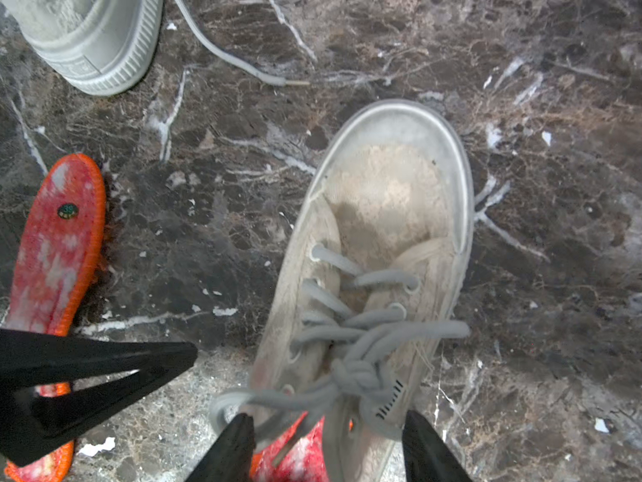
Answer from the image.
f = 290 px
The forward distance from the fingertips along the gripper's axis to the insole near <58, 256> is 5.1 inches.
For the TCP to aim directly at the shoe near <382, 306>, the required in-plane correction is 0.9 inches right and 0.6 inches up.
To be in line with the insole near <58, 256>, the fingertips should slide 8.0 inches left.
